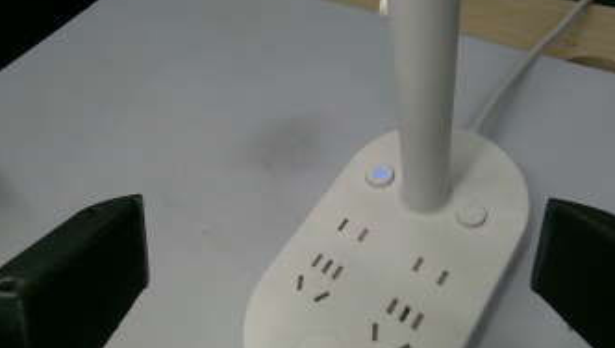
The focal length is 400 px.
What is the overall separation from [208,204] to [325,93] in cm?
12.4

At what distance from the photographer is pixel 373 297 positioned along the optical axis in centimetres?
19.0

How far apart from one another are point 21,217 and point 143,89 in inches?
6.05

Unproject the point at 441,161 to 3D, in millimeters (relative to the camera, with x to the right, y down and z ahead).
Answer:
(59, -5, 179)

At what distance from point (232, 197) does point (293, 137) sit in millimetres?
63

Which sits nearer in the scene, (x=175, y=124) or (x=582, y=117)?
(x=582, y=117)

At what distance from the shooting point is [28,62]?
1.573ft

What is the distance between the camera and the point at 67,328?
2.50 inches

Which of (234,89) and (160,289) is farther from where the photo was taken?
(234,89)

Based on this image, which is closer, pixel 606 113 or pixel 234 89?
pixel 606 113

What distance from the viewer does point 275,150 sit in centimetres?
29.7

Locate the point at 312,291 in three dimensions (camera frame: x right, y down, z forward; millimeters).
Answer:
(2, 58, 198)

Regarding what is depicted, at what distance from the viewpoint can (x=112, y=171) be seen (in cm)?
33.0

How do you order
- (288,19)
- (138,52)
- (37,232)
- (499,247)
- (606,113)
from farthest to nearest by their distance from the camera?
(138,52) → (288,19) → (37,232) → (606,113) → (499,247)

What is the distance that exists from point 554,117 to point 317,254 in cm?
17.6

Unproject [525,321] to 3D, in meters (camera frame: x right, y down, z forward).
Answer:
(0.106, 0.072, 0.196)

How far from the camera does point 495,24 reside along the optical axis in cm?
32.9

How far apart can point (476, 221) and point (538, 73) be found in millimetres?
146

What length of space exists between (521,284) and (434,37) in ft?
0.474

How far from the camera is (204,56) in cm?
38.9

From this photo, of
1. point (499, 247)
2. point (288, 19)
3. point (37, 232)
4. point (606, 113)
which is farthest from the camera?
point (288, 19)

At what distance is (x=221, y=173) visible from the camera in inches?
11.74

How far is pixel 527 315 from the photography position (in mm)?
198
